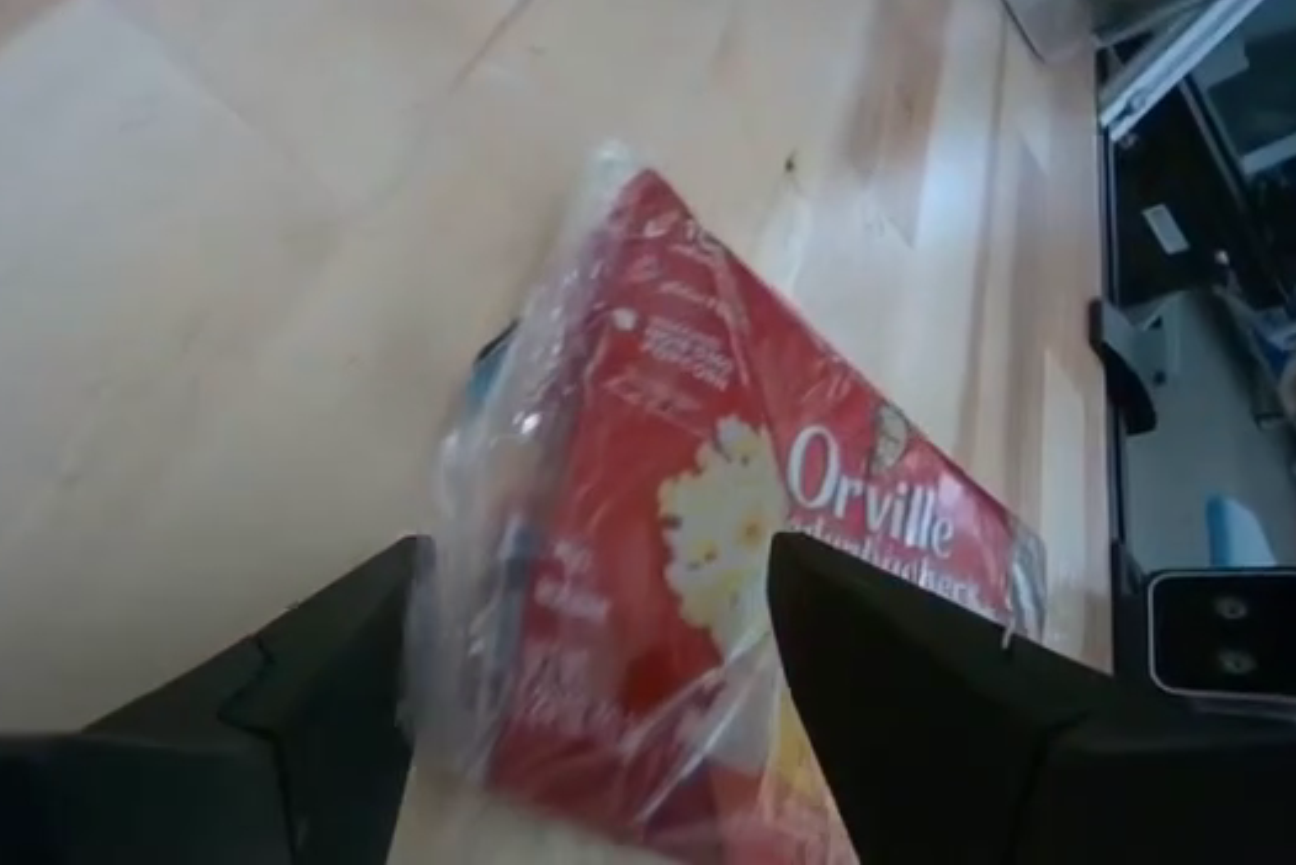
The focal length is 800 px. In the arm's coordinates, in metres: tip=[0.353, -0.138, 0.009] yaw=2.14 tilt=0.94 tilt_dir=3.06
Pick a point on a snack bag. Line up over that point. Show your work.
Snack bag: at (678, 432)
Going straight down, the gripper lands at: (593, 572)
Gap right in the image ≈ 0.018 m
Gap up in the image ≈ 0.025 m
Image right, in the arm's axes = (cos(yaw), sin(yaw)) = (cos(2.14), sin(2.14)) = (-0.539, 0.842)
Image up, in the arm's axes = (-sin(yaw), cos(yaw)) = (-0.842, -0.539)
Move = gap right * image right + gap up * image up = 0.018 * (-0.539, 0.842) + 0.025 * (-0.842, -0.539) = (-0.031, 0.002) m
Target = tip + move = (0.353, -0.138) + (-0.031, 0.002) = (0.322, -0.136) m
Length of the move = sqrt((-0.031)^2 + 0.002^2) = 0.031 m
Lined up before the move (within 0.02 m)? 0.031 >= 0.02, so no
